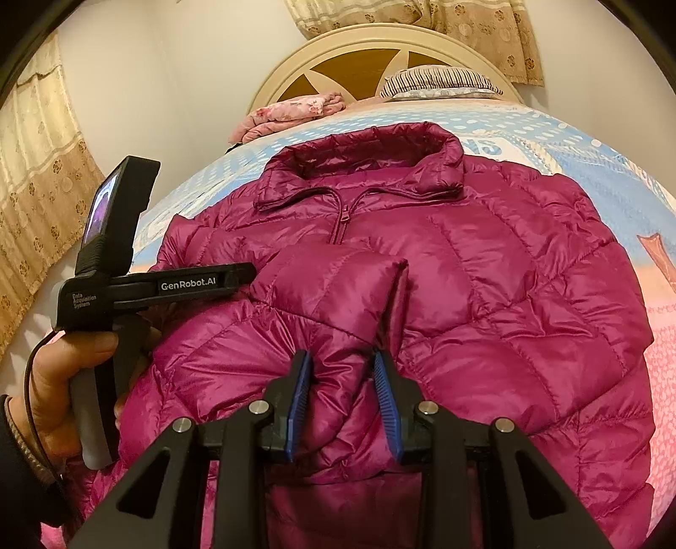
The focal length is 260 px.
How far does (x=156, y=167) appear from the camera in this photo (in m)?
0.127

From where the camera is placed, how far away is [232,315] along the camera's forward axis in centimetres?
14.2

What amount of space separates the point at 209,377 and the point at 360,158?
11.26 inches

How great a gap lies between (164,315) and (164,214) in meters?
0.572

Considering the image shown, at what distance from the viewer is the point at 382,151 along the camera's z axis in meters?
0.279

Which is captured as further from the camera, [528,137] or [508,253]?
[528,137]

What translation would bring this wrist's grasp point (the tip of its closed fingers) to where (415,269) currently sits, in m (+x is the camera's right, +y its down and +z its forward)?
(0.039, -0.048, 0.009)

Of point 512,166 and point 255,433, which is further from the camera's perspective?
point 512,166

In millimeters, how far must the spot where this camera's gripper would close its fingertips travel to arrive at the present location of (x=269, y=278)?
65

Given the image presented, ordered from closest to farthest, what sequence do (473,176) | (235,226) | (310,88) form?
(473,176) < (235,226) < (310,88)

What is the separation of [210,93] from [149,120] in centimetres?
50.3

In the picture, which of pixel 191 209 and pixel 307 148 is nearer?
pixel 307 148

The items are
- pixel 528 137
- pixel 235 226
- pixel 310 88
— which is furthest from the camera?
pixel 310 88

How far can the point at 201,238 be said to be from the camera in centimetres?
22.5

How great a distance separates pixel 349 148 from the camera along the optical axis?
28.5 cm

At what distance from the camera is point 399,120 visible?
560mm

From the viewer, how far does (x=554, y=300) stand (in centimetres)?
10.3

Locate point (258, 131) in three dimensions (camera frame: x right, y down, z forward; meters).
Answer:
(-0.405, -0.767, 1.043)

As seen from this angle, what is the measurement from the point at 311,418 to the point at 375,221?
14.3cm

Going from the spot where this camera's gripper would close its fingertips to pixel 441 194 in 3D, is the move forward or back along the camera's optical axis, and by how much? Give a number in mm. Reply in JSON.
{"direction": "forward", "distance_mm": 65}

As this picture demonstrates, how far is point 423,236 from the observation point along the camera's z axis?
15.2 centimetres

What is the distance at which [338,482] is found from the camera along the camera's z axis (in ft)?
0.280

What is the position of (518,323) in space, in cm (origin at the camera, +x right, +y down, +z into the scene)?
(8.7, 1.6, 10.6)

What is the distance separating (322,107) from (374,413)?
4.053 ft

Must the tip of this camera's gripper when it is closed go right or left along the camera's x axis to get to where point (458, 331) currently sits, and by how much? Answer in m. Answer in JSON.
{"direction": "right", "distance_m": 0.055}

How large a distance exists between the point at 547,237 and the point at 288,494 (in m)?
0.193

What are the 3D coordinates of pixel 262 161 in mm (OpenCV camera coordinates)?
(-197, -321, 568)
